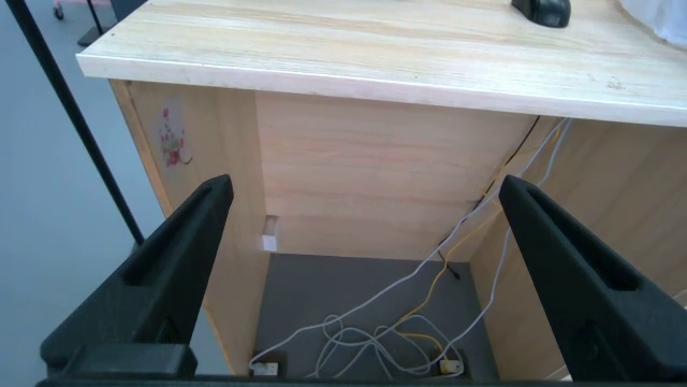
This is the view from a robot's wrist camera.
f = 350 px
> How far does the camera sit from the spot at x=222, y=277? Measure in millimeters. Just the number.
664
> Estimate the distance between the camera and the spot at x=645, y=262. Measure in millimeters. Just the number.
640
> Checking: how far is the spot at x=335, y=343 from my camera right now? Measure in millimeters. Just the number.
1077
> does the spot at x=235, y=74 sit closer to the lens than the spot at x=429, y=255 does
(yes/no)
yes
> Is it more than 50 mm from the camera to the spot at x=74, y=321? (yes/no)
yes
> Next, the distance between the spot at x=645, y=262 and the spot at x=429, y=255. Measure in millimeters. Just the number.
670
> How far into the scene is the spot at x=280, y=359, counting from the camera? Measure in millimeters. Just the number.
1033
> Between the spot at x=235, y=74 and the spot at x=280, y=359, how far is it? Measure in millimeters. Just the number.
943
